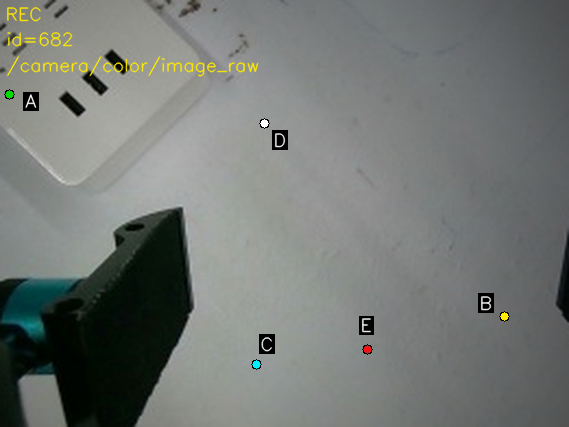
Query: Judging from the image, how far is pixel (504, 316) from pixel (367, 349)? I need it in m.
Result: roughly 0.077 metres
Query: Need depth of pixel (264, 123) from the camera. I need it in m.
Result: Estimated at 0.251 metres.
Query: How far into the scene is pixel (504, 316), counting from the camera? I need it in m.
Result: 0.249 metres or so.
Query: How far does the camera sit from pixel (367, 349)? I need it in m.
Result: 0.248 metres.
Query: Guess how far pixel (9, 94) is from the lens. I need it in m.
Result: Roughly 0.222 metres from the viewpoint.
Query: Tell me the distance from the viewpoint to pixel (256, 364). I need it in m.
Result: Looks like 0.247 metres.
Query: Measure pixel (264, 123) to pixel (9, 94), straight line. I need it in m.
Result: Just about 0.117 metres.
